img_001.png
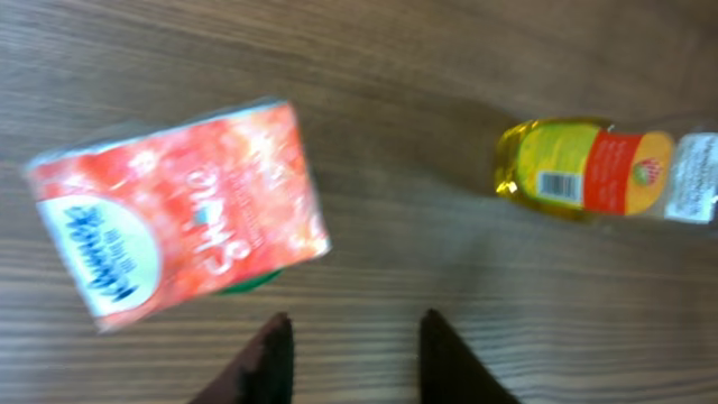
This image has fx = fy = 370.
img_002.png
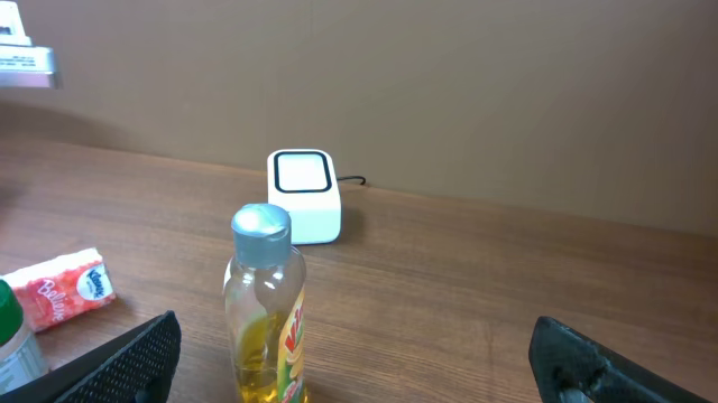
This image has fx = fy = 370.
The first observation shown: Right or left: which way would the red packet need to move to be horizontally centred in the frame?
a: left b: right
b: right
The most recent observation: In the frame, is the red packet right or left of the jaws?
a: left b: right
a: left
